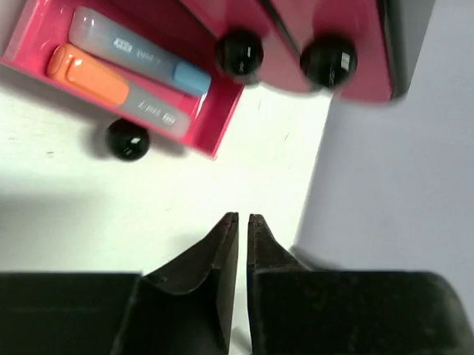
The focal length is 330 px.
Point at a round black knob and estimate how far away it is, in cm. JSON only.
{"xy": [127, 138], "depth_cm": 21.2}
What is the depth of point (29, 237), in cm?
21.1
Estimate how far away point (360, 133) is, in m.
0.659
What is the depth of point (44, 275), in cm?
3.4
